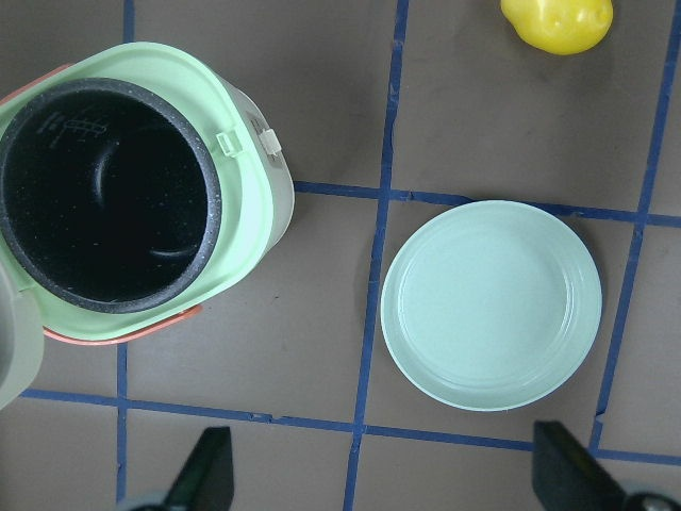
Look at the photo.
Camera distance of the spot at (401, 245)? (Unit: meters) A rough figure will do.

0.48 m.

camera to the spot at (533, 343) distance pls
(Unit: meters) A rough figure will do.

0.48 m.

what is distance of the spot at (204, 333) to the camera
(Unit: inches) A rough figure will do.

20 in.

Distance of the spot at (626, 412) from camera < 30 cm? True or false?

False.

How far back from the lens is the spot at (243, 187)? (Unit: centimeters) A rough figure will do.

31 cm.

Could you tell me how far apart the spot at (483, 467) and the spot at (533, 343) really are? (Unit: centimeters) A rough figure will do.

15 cm.

